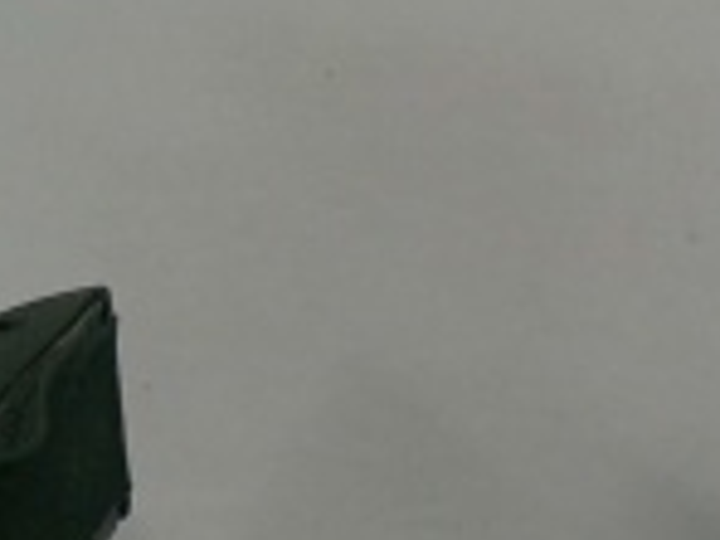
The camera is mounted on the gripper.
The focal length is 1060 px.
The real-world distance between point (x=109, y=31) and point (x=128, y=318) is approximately 4.9 cm.
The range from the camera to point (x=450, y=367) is 13.2 cm.
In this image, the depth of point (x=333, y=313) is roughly 13.6 cm.
